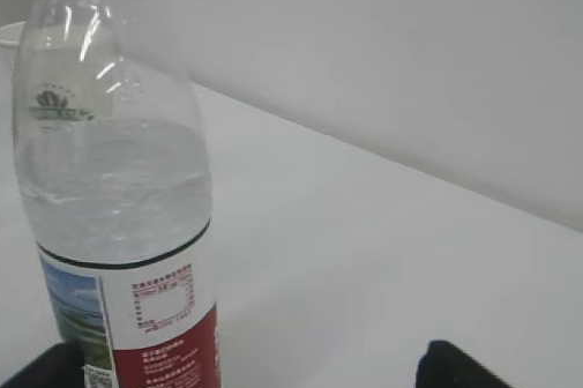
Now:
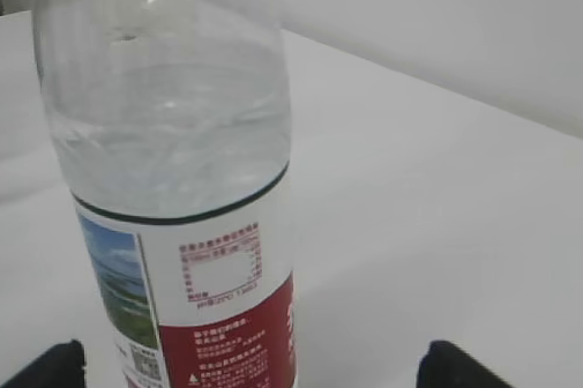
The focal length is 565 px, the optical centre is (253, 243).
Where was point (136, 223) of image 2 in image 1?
[97, 268]
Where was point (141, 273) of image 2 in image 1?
[100, 307]
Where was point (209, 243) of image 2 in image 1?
[155, 281]
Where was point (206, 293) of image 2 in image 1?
[152, 321]
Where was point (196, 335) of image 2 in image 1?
[144, 355]
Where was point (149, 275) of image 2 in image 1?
[107, 309]
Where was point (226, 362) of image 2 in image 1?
[168, 376]
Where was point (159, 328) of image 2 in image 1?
[114, 352]
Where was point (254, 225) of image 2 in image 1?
[188, 266]
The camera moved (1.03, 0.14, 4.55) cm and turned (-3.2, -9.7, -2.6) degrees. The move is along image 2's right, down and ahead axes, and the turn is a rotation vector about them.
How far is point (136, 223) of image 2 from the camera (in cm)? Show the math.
Match in image 1: (97, 268)
Lens distortion: small
Without the rotation = (97, 268) rotated by (3.2, 9.7, 2.6) degrees = (196, 231)
Disparity in x = 196 - 136 = 60 px
Pixels from centre = 196 - 253 = -57 px
Depth = (focal length × move right - pixels from centre × move ahead) / disparity = (565 × 1.03 - (-57) × 4.55) / 60 = (581.95 - (-259.35)) / 60 = 841.3 / 60 = 14.0 cm
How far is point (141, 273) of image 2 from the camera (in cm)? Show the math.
Match in image 1: (100, 307)
Lens distortion: small
Without the rotation = (100, 307) rotated by (3.2, 9.7, 2.6) degrees = (198, 269)
Disparity in x = 198 - 141 = 57 px
Pixels from centre = 198 - 253 = -55 px
Depth = (focal length × move right - pixels from centre × move ahead) / disparity = (565 × 1.03 - (-55) × 4.55) / 57 = (581.95 - (-250.25)) / 57 = 832.2 / 57 = 14.6 cm
